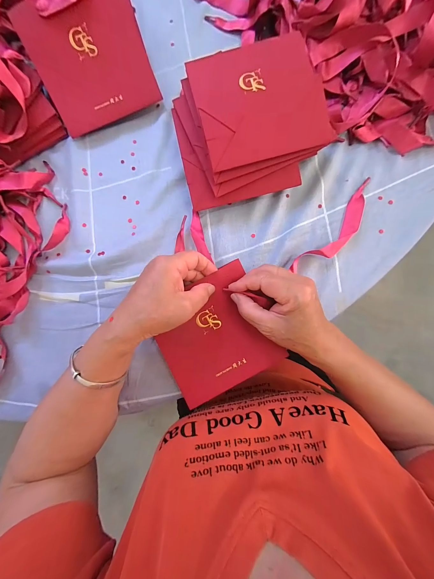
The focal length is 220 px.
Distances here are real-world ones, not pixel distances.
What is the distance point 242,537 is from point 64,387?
0.196 metres

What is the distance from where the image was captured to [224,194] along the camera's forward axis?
0.275m

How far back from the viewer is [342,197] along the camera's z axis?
11.65 inches

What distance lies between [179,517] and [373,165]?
44.6 centimetres

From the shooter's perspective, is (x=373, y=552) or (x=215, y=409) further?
(x=215, y=409)

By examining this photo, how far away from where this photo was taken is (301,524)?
0.167 m

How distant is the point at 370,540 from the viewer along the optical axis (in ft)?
0.502

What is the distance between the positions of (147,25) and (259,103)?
27.0 cm

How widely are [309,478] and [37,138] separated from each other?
1.707 feet

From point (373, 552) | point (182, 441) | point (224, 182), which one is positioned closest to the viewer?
point (373, 552)

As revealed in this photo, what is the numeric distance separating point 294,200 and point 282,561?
1.136 feet

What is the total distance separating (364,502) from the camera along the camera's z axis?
17.3cm

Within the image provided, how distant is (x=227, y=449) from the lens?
0.222m

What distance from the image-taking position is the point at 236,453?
22.0 centimetres

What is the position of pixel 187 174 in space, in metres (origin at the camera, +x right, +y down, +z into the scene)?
(-0.037, -0.146, 0.280)

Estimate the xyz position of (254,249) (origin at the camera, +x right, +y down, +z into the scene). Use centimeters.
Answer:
(5.0, -5.3, 29.4)

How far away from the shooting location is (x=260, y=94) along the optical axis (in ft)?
0.830

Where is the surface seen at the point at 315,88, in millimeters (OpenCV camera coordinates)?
(111, -224, 247)

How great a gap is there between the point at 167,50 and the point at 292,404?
0.527m

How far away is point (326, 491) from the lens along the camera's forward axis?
0.591 feet

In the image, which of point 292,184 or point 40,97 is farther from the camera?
point 40,97

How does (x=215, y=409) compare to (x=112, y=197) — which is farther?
(x=112, y=197)

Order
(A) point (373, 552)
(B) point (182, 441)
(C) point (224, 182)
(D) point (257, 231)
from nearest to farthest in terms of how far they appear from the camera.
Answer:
(A) point (373, 552), (B) point (182, 441), (C) point (224, 182), (D) point (257, 231)
